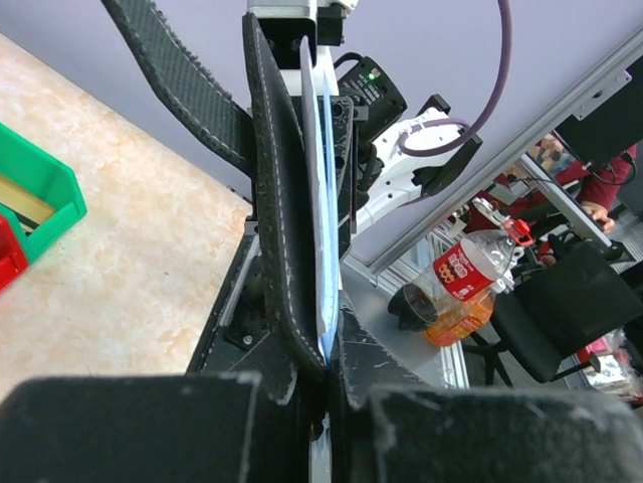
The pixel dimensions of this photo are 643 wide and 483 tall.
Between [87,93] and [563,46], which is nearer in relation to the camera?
[563,46]

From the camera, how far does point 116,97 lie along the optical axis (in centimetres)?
85.3

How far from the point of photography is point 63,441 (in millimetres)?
31

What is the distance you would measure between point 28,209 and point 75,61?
0.418 meters

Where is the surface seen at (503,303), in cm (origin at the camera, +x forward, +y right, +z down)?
(257.5, 108.5, 36.8)

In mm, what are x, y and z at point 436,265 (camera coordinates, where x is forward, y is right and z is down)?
(884, 234, 48)

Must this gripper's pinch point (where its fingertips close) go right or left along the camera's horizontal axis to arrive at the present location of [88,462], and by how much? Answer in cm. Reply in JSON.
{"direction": "left", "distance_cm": 1.6}

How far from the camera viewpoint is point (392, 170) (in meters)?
0.493

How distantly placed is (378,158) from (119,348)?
0.387 metres

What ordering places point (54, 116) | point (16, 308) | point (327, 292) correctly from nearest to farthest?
point (327, 292)
point (16, 308)
point (54, 116)

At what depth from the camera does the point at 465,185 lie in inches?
35.51

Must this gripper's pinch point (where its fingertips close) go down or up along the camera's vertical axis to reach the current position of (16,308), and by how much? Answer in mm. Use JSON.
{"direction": "down", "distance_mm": 56}

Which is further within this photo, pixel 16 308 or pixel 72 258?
pixel 72 258

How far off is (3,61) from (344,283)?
2.388 ft

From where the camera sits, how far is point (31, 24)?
0.797 metres

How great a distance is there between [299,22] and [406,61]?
1.930 ft

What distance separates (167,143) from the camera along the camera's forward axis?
86.6 centimetres

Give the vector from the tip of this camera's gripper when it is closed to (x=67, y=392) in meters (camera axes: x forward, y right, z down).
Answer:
(-0.116, -0.019, -0.008)

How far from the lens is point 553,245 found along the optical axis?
3770 mm

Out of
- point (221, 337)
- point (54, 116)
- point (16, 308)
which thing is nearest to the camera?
point (16, 308)

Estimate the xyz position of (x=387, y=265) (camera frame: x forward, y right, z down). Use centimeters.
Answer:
(102.8, 15.5, 5.6)

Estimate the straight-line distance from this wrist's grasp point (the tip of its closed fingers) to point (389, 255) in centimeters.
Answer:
87.7

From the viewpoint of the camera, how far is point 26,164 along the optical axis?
0.551 metres

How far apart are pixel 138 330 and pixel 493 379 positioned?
2.489 meters

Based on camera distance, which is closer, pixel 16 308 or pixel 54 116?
pixel 16 308

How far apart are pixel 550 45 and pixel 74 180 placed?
78.5cm

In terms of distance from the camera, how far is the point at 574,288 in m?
2.653
